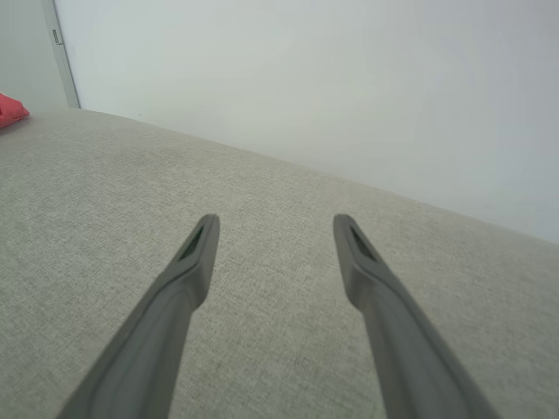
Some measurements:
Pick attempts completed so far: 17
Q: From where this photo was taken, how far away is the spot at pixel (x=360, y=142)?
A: That's 48.8 cm.
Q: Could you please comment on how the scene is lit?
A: The lighting is soft and fairly even, with no harsh shadows.
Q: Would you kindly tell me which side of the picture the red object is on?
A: The left side
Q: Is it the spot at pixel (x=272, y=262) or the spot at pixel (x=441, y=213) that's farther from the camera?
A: The spot at pixel (x=441, y=213), by depth.
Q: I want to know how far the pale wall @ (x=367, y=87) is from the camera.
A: Maybe 44.7 cm.
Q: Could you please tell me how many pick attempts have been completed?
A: 17 pick attempts
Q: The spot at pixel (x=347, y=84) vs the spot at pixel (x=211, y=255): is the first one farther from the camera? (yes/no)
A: yes
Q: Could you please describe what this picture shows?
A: Two dark grey gripper fingers reach out over a mostly empty, speckled grey-beige surface beside a pale wall, with part of a red object at the left edge.
